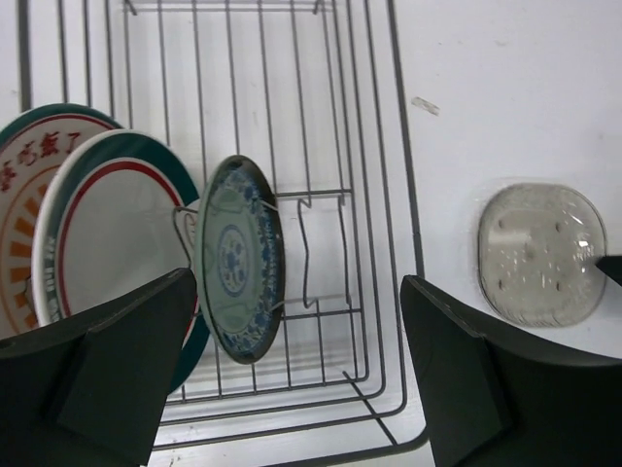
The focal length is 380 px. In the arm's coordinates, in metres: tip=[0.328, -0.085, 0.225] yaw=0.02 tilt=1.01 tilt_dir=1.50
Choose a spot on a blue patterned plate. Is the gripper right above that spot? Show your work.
Blue patterned plate: at (238, 257)
Spot straight below the gripper: (272, 281)
Error right in the image ≈ -0.029 m
Error up in the image ≈ 0.018 m
Image right, in the arm's axes = (cos(yaw), sin(yaw)) = (cos(0.02), sin(0.02)) = (1.000, 0.020)
Image up, in the arm's axes = (-sin(yaw), cos(yaw)) = (-0.020, 1.000)
Move = error right × image right + error up × image up = -0.029 × (1.000, 0.020) + 0.018 × (-0.020, 1.000) = (-0.029, 0.017) m
Goal = tip + move = (0.328, -0.085) + (-0.029, 0.017) = (0.299, -0.068) m
Length of the move = √((-0.029)² + 0.017²) = 0.034 m
Lined up (within 0.02 m)? 0.034 ≥ 0.02, so no
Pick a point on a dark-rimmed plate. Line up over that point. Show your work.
Dark-rimmed plate: at (112, 244)
Spot straight below the gripper: (272, 281)
Error right in the image ≈ -0.105 m
Error up in the image ≈ 0.021 m
Image right, in the arm's axes = (cos(yaw), sin(yaw)) = (cos(0.02), sin(0.02)) = (1.000, 0.020)
Image up, in the arm's axes = (-sin(yaw), cos(yaw)) = (-0.020, 1.000)
Move = error right × image right + error up × image up = -0.105 × (1.000, 0.020) + 0.021 × (-0.020, 1.000) = (-0.105, 0.019) m
Goal = tip + move = (0.328, -0.085) + (-0.105, 0.019) = (0.223, -0.066) m
Length of the move = √((-0.105)² + 0.019²) = 0.107 m
Lined up before moving (within 0.02 m)? 0.107 ≥ 0.02, so no
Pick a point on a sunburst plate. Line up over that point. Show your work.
Sunburst plate: at (21, 229)
Spot straight below the gripper: (272, 281)
Error right in the image ≈ -0.136 m
Error up in the image ≈ 0.025 m
Image right, in the arm's axes = (cos(yaw), sin(yaw)) = (cos(0.02), sin(0.02)) = (1.000, 0.020)
Image up, in the arm's axes = (-sin(yaw), cos(yaw)) = (-0.020, 1.000)
Move = error right × image right + error up × image up = -0.136 × (1.000, 0.020) + 0.025 × (-0.020, 1.000) = (-0.137, 0.022) m
Goal = tip + move = (0.328, -0.085) + (-0.137, 0.022) = (0.191, -0.063) m
Length of the move = √((-0.137)² + 0.022²) = 0.139 m
Lined up before moving (within 0.02 m)? 0.139 ≥ 0.02, so no
